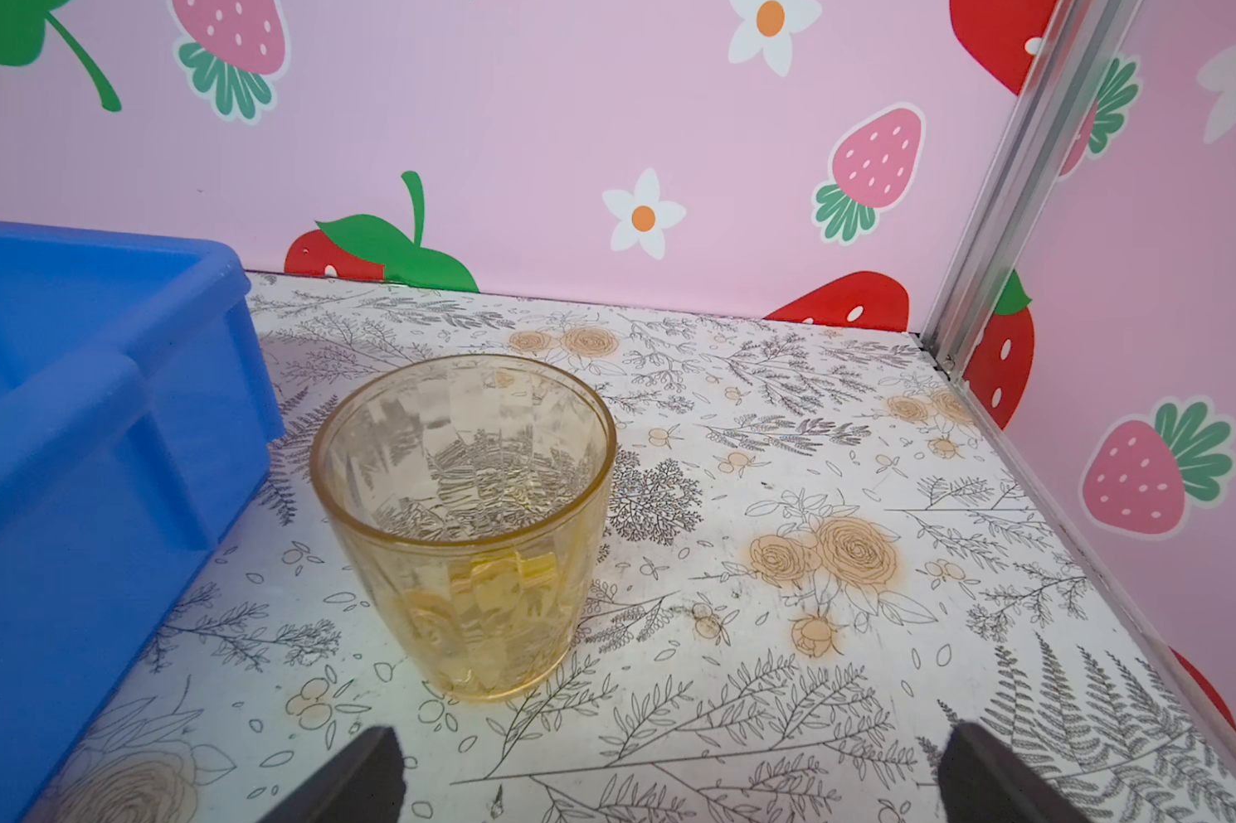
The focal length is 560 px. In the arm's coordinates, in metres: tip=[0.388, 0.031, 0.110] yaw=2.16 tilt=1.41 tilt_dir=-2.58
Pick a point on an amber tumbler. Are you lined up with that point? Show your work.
Amber tumbler: pixel (512, 428)
Where the gripper would land if lowered straight down: below the picture
Gap right in the picture ≈ -0.052 m
Gap up in the picture ≈ 0.122 m
Picture right, in the arm's axes = (cos(yaw), sin(yaw)) = (cos(2.16), sin(2.16)) = (-0.556, 0.831)
Picture up, in the arm's axes = (-sin(yaw), cos(yaw)) = (-0.831, -0.556)
Move = gap right × picture right + gap up × picture up = -0.052 × (-0.556, 0.831) + 0.122 × (-0.831, -0.556) = (-0.072, -0.111) m
Target = tip + move = (0.388, 0.031) + (-0.072, -0.111) = (0.316, -0.080) m
Distance to move = √((-0.072)² + (-0.111)²) = 0.132 m
Lined up (within 0.02 m)? 0.132 ≥ 0.02, so no
